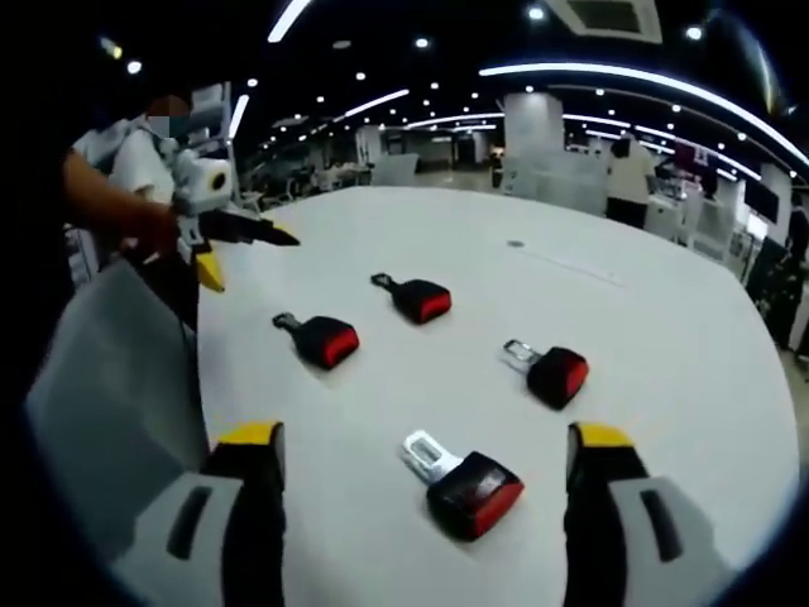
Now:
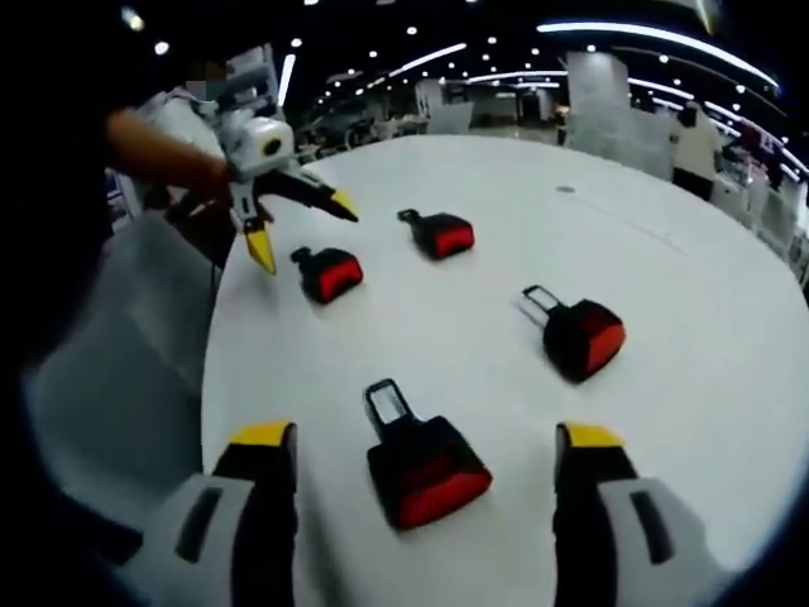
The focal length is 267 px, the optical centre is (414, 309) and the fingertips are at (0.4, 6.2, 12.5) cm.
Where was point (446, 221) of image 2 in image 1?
[425, 289]
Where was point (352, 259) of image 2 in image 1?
[349, 329]
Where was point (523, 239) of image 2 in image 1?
[490, 298]
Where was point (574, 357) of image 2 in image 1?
[555, 388]
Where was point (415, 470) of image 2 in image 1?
[471, 493]
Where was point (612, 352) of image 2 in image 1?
[580, 383]
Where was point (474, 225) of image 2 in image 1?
[450, 291]
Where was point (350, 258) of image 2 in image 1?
[347, 328]
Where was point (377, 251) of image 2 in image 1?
[362, 316]
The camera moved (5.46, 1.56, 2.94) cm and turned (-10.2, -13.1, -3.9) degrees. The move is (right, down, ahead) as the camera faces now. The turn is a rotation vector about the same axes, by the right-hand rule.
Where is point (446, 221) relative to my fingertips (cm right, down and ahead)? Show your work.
Same point in image 1: (425, 289)
Lens distortion: small
Without the rotation = (425, 289) rotated by (10.2, 13.1, 3.9) degrees = (492, 241)
Parallax in x = 492 − 446 = 46 px
Pixels from centre = 492 − 414 = 78 px
Depth = (focal length × move right − pixels from centre × move ahead) ÷ parallax = (267 × 5.46 − 78 × 2.94) ÷ 46 = (1457.82 − 229.32) ÷ 46 = 1228.5 ÷ 46 = 26.7 cm
Right of the camera ≈ 3.4 cm
Down from the camera ≈ -9.1 cm
Offset = (right, down, depth) − fingertips = (3.4, -9.1, 26.7) − (0.4, 6.2, 12.5) = (3.0, -15.3, 14.2) cm
Would closing now pinch that exact spot? no
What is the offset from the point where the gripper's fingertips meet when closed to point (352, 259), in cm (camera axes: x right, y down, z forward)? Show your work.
Same point in image 1: (349, 329)
Lens distortion: small
Without the rotation = (349, 329) rotated by (10.2, 13.1, 3.9) degrees = (412, 279)
Parallax in x = 412 − 352 = 60 px
Pixels from centre = 412 − 414 = -2 px
Depth = (focal length × move right − pixels from centre × move ahead) ÷ parallax = (267 × 5.46 − (-2) × 2.94) ÷ 60 = (1457.82 − (-5.88)) ÷ 60 = 1463.7 ÷ 60 = 24.4 cm
Right of the camera ≈ -5.9 cm
Down from the camera ≈ -4.7 cm
Offset = (right, down, depth) − fingertips = (-5.9, -4.7, 24.4) − (0.4, 6.2, 12.5) = (-6.3, -10.9, 11.9) cm
Would closing now pinch that exact spot? no
